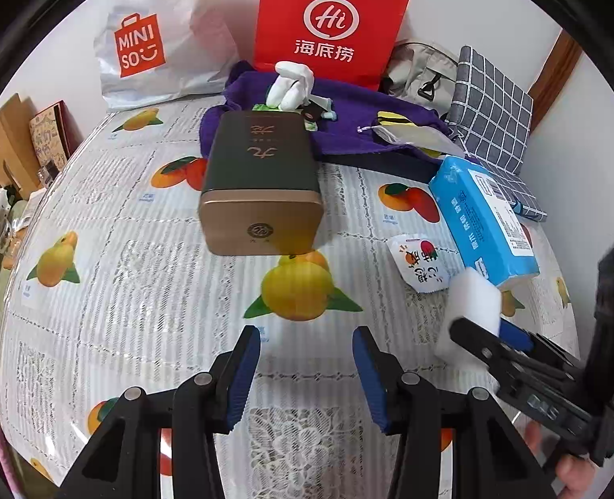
The distance separating the purple towel seen at (x=350, y=120) and the fruit-printed plastic tablecloth seen at (x=111, y=312) is roughly 37.7 cm.
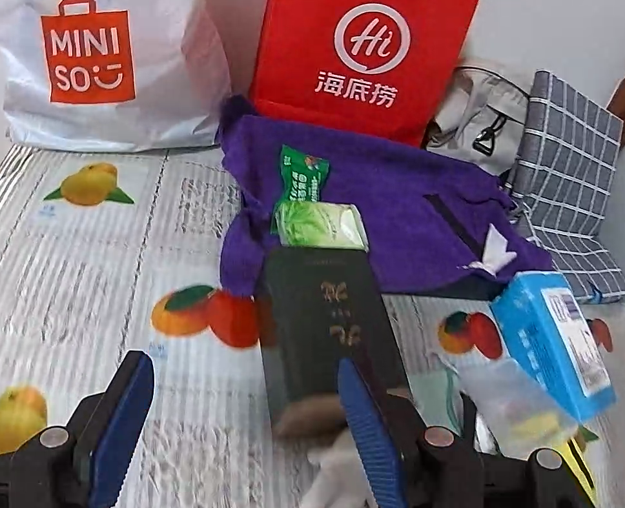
The distance separating the red paper bag seen at (x=366, y=30) and the green tissue pack seen at (x=321, y=227) is roughly 22.4 cm.
